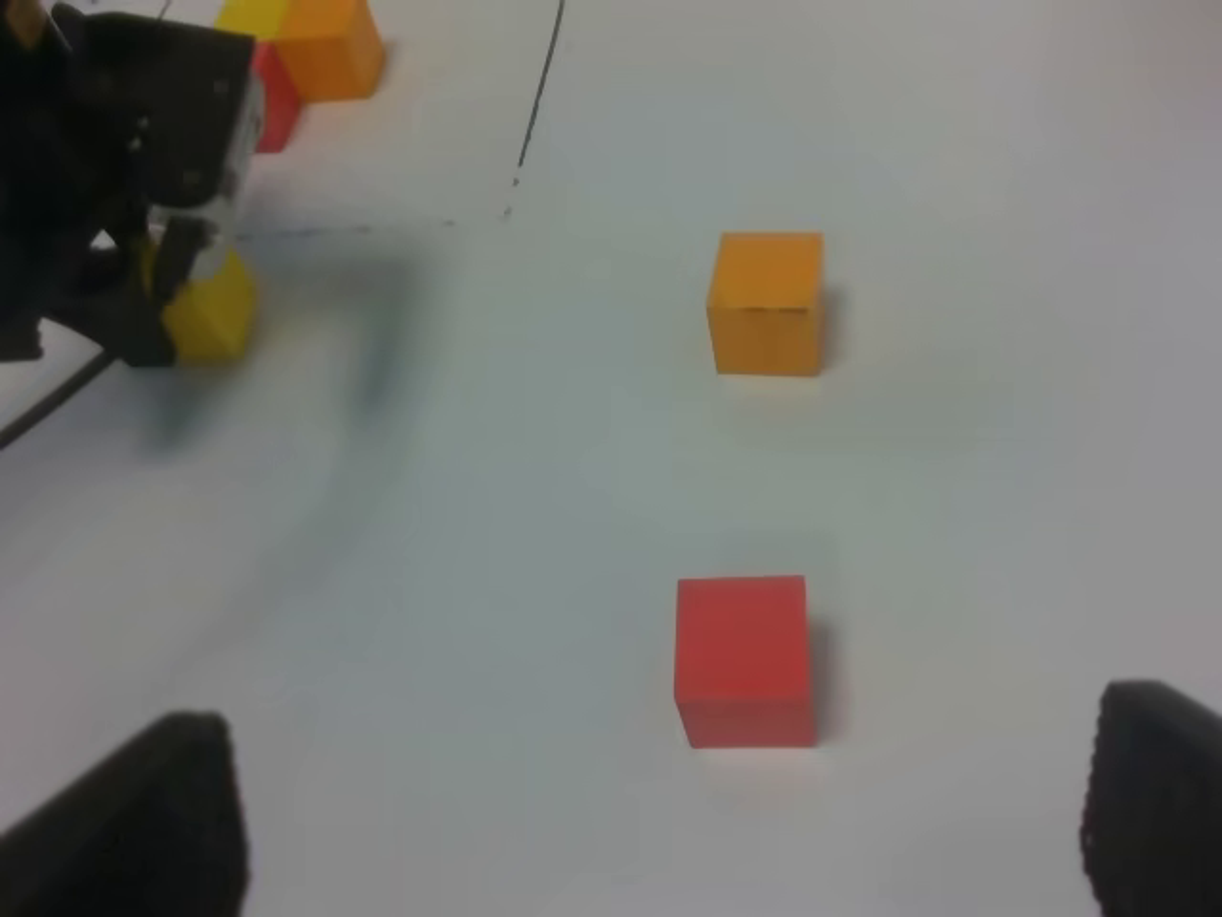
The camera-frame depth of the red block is 34.9 centimeters.
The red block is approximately 4.1 centimeters in width.
